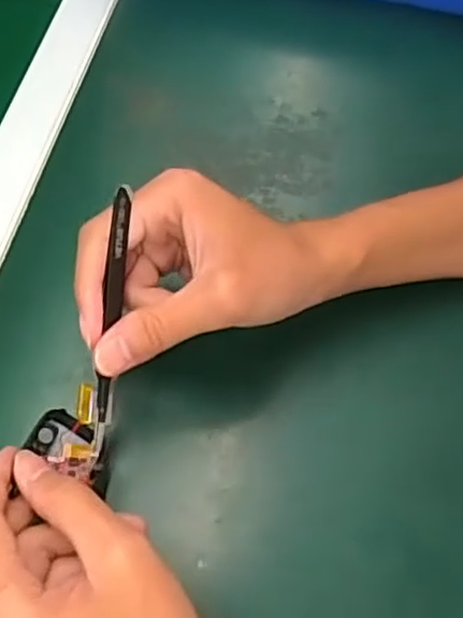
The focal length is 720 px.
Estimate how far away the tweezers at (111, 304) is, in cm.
33.0
